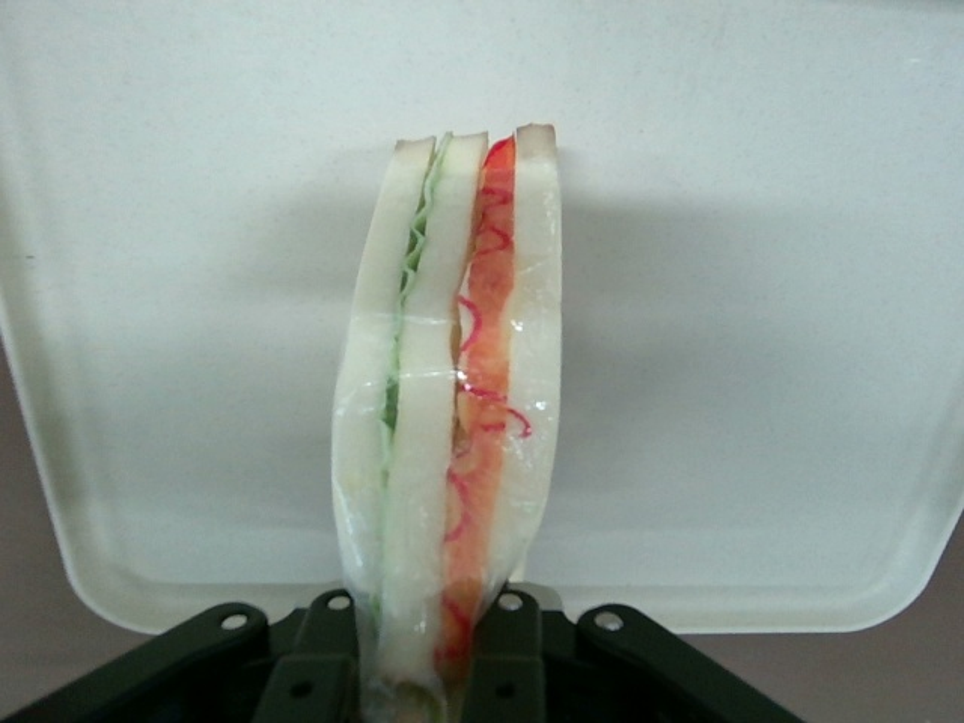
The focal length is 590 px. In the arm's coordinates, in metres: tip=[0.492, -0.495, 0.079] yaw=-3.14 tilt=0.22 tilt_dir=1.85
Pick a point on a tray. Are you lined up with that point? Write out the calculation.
Tray: at (753, 302)
Where the gripper would land: (442, 433)
Gap right in the picture ≈ 0.117 m
Gap up in the picture ≈ 0.051 m
Picture right, in the arm's axes = (cos(yaw), sin(yaw)) = (cos(-3.14), sin(-3.14)) = (-1.000, -0.002)
Picture up, in the arm's axes = (-sin(yaw), cos(yaw)) = (0.002, -1.000)
Move = gap right · picture right + gap up · picture up = 0.117 · (-1.000, -0.002) + 0.051 · (0.002, -1.000) = (-0.117, -0.051) m
New position = tip + move = (0.492, -0.495) + (-0.117, -0.051) = (0.375, -0.546) m
Distance to move = √((-0.117)² + (-0.051)²) = 0.128 m
Lined up (within 0.02 m)? 0.128 ≥ 0.02, so no
